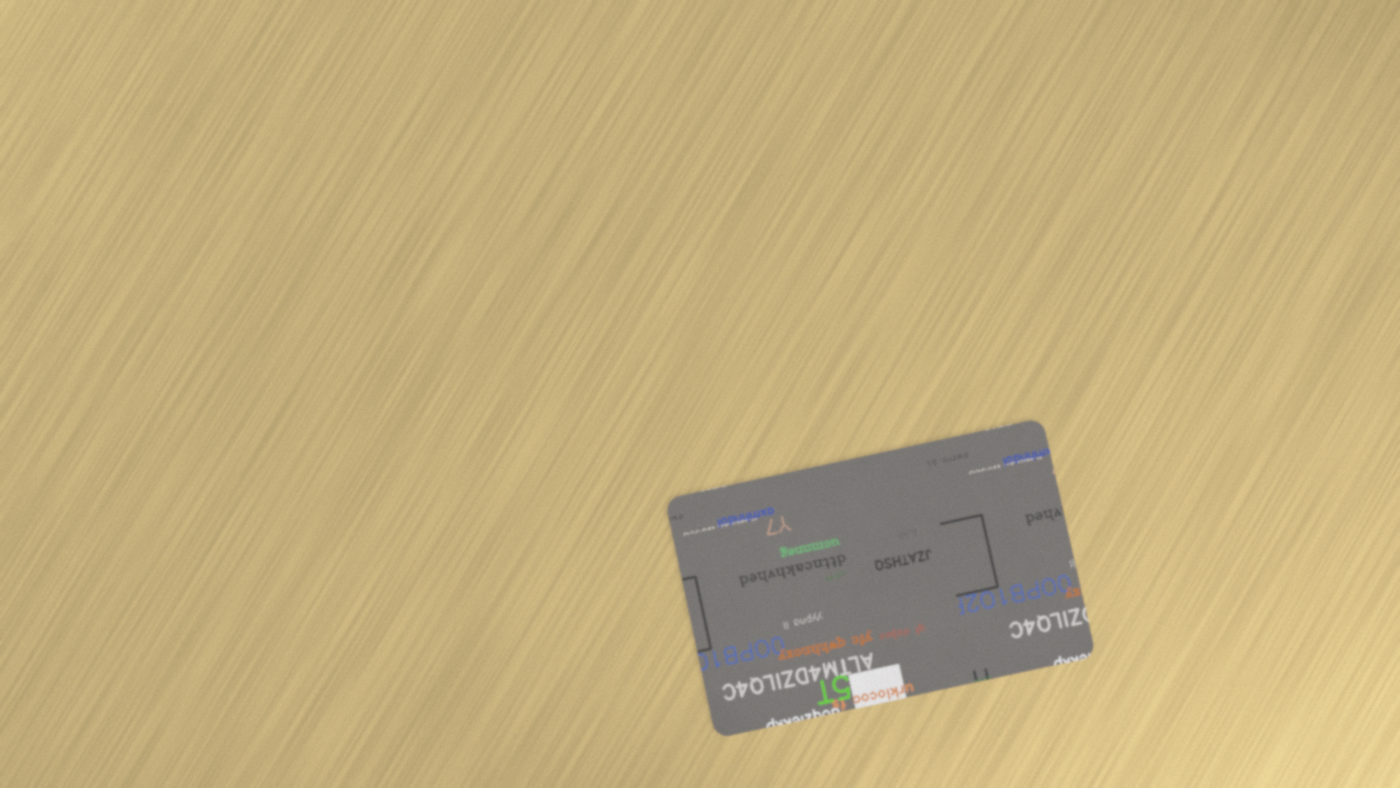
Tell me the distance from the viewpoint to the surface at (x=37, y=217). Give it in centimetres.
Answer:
About 50.7 centimeters
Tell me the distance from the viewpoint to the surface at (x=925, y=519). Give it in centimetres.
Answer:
About 50.1 centimeters
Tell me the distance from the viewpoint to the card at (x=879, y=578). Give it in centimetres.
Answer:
About 50.0 centimeters
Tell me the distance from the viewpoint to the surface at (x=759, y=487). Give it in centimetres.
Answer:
About 50.2 centimeters
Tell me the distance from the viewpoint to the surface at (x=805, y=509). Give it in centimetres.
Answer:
About 50.1 centimeters
